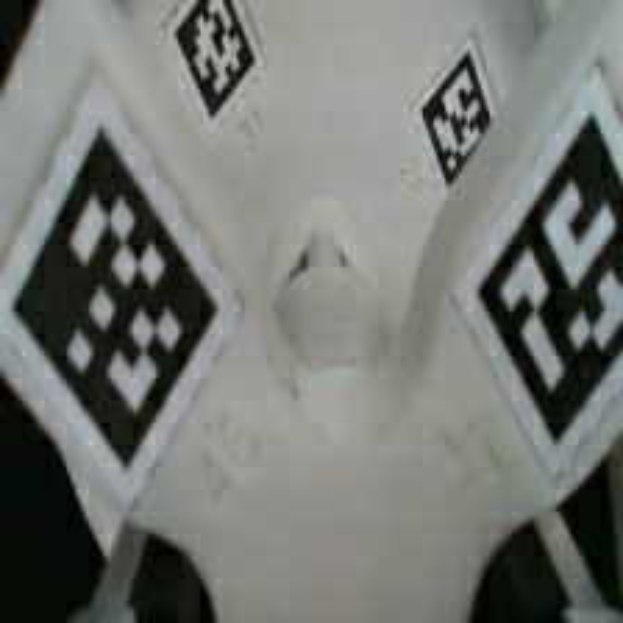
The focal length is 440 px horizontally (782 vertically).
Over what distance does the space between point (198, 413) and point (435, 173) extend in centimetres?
12.9

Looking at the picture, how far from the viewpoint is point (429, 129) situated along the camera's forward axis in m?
0.164

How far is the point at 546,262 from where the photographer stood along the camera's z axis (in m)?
0.051

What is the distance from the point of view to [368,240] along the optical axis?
5.64 inches

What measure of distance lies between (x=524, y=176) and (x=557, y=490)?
0.081 feet

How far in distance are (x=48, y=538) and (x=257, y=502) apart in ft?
0.582

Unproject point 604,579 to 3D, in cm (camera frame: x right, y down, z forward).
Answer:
(13.4, 7.1, 20.3)

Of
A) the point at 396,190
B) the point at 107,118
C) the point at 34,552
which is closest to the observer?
the point at 107,118

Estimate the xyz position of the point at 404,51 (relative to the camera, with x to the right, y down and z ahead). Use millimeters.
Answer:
(32, -52, 159)

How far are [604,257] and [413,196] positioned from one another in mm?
95

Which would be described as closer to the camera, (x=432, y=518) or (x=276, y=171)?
(x=432, y=518)

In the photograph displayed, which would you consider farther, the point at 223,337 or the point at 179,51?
the point at 179,51

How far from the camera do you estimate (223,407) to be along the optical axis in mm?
51

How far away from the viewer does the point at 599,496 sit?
197 millimetres

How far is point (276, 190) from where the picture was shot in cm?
14.4

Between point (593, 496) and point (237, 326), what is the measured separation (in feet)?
0.671

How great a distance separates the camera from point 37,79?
43 mm

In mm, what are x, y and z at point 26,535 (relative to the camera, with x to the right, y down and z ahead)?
(-125, 55, 189)

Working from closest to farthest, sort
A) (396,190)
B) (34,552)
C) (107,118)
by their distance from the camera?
(107,118)
(396,190)
(34,552)

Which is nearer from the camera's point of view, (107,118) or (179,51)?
(107,118)

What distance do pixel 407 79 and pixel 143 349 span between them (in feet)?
0.437

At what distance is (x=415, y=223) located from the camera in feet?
0.470

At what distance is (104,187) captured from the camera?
0.045m
